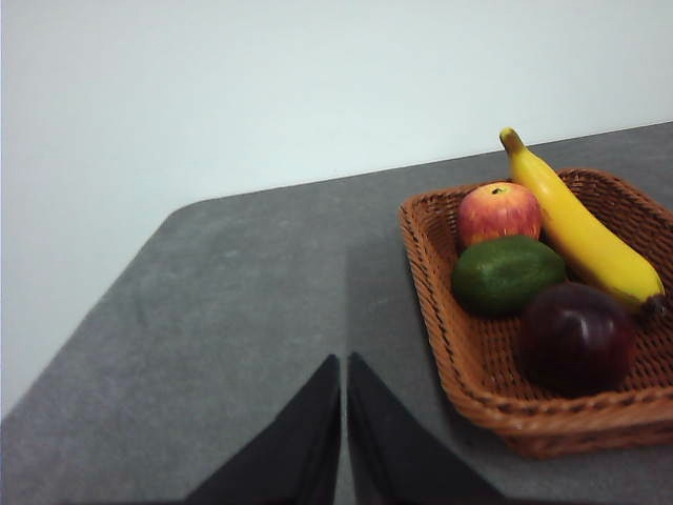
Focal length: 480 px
[INFO] pixel (415, 110) camera range: 69.5 centimetres
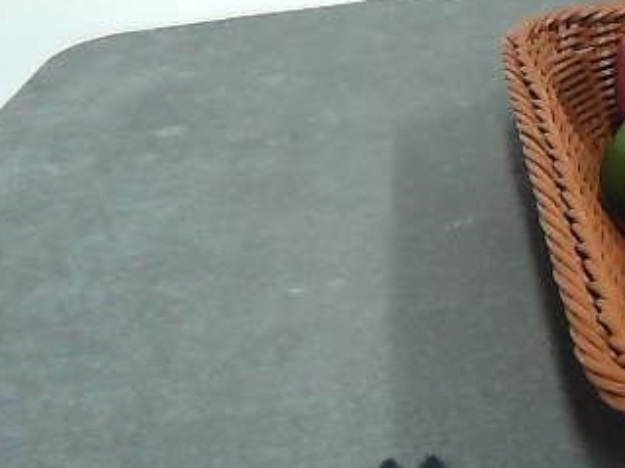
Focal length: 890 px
[INFO] pixel (381, 206) camera range: 42.2 centimetres
